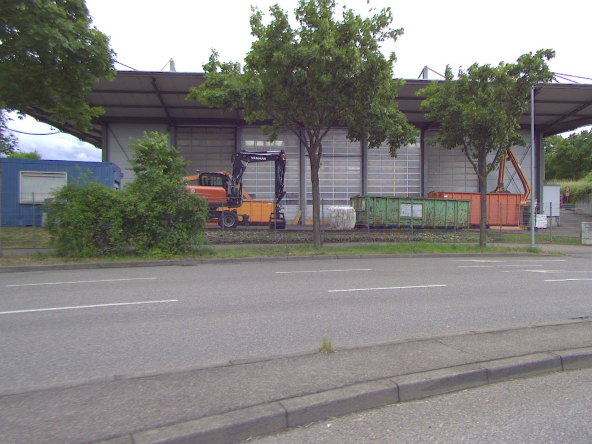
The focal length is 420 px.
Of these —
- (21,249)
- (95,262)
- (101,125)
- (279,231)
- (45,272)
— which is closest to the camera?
(45,272)

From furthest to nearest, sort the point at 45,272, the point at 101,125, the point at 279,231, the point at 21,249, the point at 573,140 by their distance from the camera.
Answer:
the point at 573,140 → the point at 101,125 → the point at 279,231 → the point at 21,249 → the point at 45,272

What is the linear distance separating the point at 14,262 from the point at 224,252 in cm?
618

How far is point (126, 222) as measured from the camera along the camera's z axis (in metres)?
14.3

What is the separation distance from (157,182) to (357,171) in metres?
22.2

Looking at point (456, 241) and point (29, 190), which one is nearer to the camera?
point (29, 190)

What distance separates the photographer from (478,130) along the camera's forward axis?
1805cm

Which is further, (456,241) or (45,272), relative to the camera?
(456,241)

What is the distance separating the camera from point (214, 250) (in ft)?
49.8

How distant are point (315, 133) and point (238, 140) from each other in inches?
695

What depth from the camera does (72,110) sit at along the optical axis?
15.4 meters

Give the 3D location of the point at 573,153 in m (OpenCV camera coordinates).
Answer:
(48.90, -11.68, 74.44)

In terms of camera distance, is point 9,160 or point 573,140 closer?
point 9,160

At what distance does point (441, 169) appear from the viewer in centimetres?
3496

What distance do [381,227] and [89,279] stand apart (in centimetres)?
1676

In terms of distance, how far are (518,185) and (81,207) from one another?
111 ft

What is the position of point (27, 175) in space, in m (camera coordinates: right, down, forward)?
(-12.05, -2.01, 19.09)

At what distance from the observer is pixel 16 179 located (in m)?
18.9

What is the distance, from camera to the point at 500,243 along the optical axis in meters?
19.3

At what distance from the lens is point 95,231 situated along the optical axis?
14845mm

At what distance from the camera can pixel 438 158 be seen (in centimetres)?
3491

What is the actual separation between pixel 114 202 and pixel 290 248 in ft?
20.6

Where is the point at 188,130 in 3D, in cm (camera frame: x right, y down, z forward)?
(-827, -683, 3272)
